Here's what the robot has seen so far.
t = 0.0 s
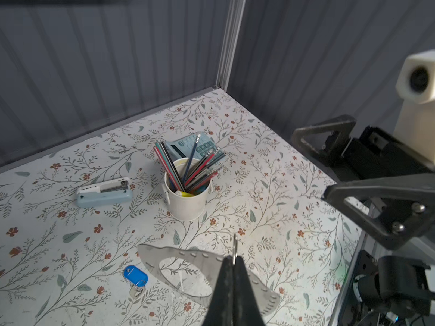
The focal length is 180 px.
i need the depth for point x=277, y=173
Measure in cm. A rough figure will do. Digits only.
58
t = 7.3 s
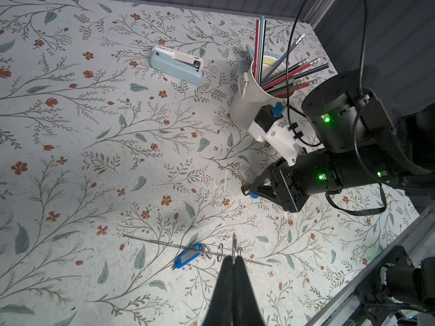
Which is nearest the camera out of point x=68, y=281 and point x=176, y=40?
point x=68, y=281
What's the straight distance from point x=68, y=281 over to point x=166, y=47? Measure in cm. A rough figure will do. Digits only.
40
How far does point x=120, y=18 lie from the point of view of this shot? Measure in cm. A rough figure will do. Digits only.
41
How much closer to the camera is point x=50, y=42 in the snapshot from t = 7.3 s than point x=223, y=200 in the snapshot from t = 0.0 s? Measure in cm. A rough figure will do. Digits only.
14
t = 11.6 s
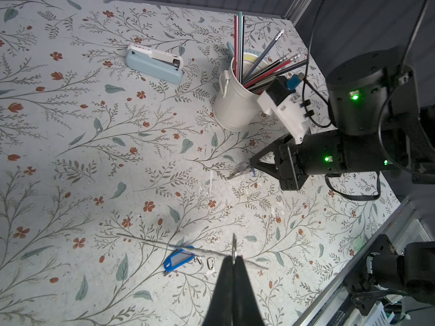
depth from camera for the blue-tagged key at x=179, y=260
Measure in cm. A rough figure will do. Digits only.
29
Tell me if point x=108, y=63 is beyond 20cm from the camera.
Yes
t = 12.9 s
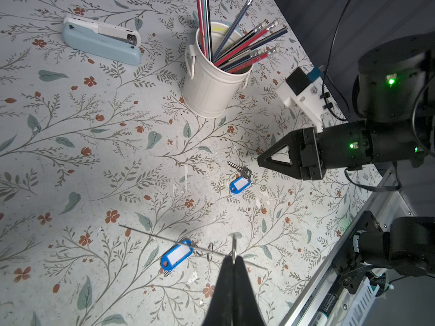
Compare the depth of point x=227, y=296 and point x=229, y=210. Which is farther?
point x=229, y=210
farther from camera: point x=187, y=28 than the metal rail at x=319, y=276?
Yes
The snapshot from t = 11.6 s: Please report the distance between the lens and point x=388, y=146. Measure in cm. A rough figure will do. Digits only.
18
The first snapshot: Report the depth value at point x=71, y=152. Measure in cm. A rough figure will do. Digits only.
50
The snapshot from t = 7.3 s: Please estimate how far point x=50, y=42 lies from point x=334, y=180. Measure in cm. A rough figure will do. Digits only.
51
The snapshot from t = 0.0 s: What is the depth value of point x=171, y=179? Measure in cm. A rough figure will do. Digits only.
40
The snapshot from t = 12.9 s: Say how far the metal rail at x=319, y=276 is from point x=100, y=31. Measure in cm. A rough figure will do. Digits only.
56
